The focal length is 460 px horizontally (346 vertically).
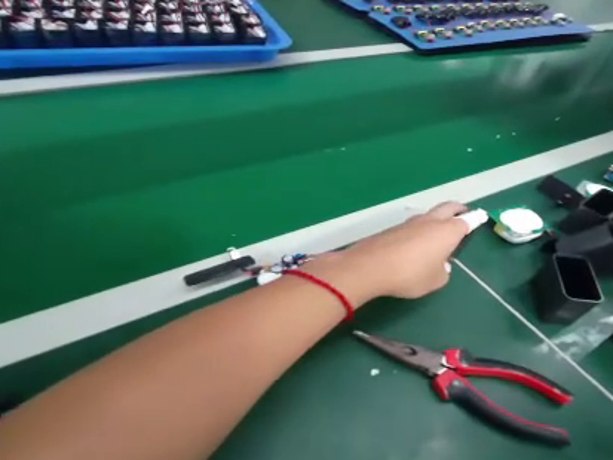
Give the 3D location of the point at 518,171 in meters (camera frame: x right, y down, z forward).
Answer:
(0.254, -0.091, 0.517)

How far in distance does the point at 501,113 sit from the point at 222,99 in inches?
15.83

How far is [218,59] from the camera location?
2.232ft

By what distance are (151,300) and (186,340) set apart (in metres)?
0.177

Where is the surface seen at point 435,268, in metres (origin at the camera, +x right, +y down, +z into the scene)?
(0.090, 0.036, 0.321)

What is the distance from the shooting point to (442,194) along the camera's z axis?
490 mm

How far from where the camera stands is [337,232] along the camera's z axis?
1.406 feet

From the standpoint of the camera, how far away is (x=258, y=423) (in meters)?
0.343

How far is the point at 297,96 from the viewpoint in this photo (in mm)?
644

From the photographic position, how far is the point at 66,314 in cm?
38.4

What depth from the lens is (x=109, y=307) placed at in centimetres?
38.3

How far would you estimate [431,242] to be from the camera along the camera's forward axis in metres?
0.320

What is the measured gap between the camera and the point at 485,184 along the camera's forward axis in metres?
0.499

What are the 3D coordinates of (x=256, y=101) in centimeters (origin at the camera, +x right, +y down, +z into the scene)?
(-6.7, -23.2, 63.2)
